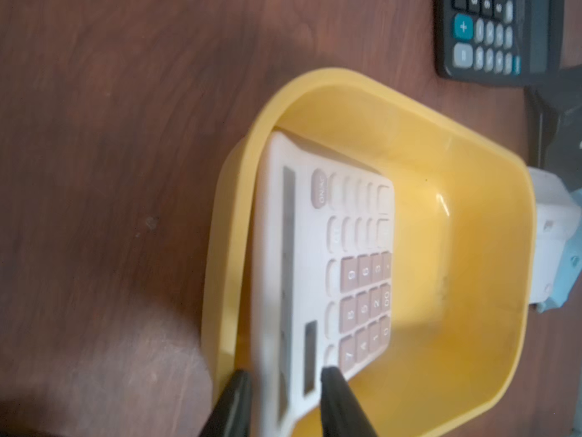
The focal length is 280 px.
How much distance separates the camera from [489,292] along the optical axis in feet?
0.738

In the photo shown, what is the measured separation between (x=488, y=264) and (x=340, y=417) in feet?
0.713

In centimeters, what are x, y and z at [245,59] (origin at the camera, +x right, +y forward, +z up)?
(-2.5, 15.3, 8.1)

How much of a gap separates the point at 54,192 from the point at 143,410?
105mm

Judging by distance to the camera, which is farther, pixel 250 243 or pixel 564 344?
pixel 564 344

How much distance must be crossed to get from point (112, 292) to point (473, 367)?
244 millimetres

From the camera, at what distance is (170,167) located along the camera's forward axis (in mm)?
135

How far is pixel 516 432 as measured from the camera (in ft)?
1.318

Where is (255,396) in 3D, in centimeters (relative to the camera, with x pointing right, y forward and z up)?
(-1.1, 9.1, -5.3)

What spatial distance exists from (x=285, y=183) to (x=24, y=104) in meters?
0.105

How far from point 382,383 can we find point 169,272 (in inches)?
5.93

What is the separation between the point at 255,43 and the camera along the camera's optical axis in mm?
155

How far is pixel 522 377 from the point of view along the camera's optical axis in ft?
1.307

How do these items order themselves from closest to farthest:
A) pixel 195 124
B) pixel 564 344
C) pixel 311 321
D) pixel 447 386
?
pixel 311 321
pixel 195 124
pixel 447 386
pixel 564 344

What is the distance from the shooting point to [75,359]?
120 millimetres

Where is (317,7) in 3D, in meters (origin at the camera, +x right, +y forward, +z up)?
(0.017, 0.176, 0.123)

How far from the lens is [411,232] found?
0.749ft

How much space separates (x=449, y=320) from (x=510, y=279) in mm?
56

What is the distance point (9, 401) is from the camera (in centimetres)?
10.9

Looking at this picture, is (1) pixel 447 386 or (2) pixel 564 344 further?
(2) pixel 564 344

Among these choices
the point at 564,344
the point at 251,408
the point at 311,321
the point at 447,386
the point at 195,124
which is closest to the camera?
the point at 251,408

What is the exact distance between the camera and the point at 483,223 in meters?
0.231
